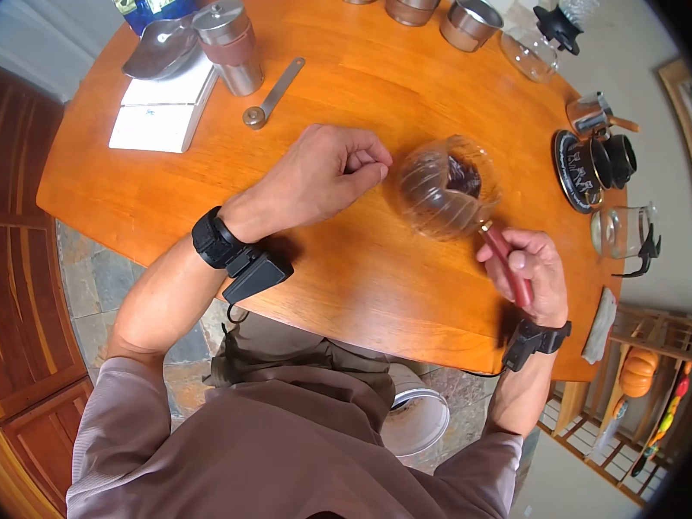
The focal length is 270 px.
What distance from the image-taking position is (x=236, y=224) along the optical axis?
0.654 feet

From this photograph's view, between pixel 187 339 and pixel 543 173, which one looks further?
pixel 187 339

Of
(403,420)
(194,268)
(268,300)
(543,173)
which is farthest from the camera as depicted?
(403,420)

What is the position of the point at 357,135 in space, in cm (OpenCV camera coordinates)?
(1.2, -10.6, 21.0)

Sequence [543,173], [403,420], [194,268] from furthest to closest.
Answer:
[403,420] → [543,173] → [194,268]

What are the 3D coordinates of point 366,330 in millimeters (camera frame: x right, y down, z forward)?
(22, 77, 282)

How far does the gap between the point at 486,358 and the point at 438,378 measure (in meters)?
0.91

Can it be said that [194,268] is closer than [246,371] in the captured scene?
Yes

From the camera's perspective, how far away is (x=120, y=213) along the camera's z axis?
24.2cm

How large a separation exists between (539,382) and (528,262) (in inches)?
7.42

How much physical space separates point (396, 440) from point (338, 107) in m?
1.05

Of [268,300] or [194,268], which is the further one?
[268,300]

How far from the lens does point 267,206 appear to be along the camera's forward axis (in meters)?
0.20

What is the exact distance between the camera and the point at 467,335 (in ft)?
0.97

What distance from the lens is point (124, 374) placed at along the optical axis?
16.4cm

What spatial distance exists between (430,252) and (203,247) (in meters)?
0.23

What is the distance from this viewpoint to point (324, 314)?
10.93 inches

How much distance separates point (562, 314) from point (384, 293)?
0.21 meters

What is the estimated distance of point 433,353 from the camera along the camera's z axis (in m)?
0.29

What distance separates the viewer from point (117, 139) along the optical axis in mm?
214

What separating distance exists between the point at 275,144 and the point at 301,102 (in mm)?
61

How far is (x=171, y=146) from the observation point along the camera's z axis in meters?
0.23

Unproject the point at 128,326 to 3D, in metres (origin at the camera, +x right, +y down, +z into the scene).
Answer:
(-0.217, 0.071, 0.196)
